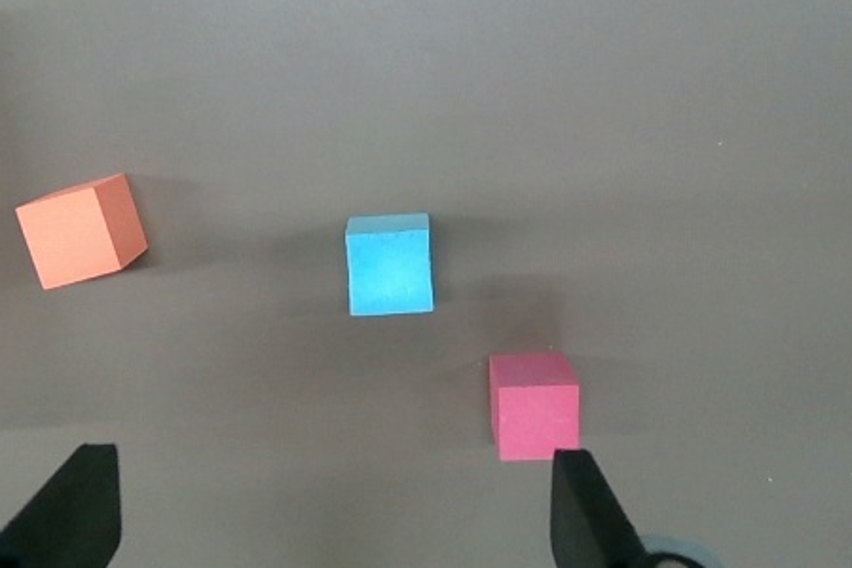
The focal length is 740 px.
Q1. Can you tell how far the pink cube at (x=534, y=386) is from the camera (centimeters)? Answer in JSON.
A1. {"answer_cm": 52.6}

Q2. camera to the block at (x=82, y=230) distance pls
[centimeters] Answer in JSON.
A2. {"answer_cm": 51.5}

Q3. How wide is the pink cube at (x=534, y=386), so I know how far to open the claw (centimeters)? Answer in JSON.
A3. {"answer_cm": 6.3}

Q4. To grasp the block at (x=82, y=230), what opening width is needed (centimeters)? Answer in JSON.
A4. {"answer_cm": 7.7}

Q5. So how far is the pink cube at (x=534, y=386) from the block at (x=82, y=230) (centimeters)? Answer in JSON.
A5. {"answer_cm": 33.8}

